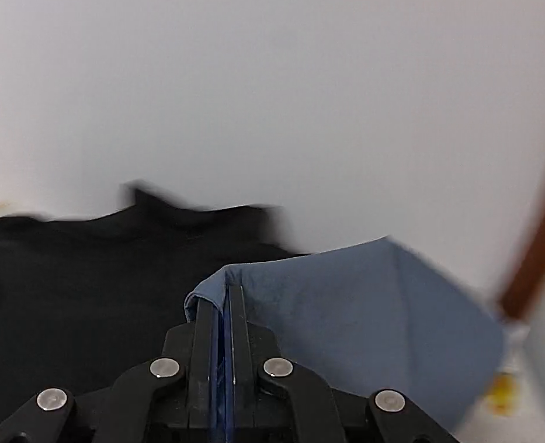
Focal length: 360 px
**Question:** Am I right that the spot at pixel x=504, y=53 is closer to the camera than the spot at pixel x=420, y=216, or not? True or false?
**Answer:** True

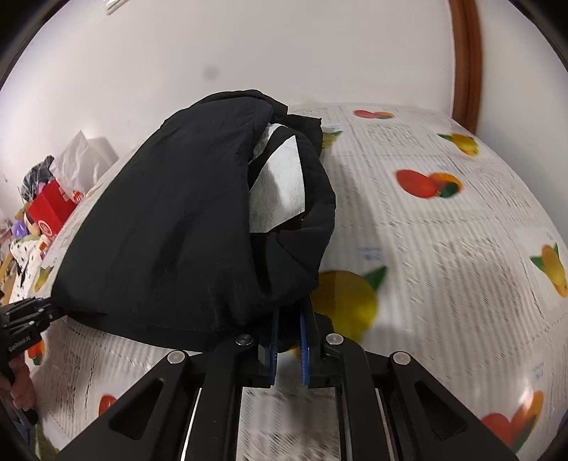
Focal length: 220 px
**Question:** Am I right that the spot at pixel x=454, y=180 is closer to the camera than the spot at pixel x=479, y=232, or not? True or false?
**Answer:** False

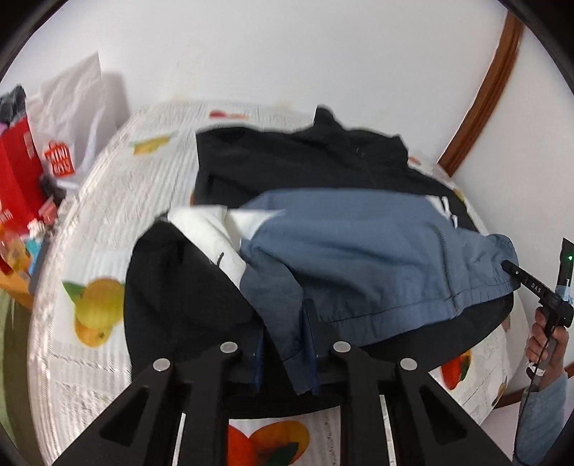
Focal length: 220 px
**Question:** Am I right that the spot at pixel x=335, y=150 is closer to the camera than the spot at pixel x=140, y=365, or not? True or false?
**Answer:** False

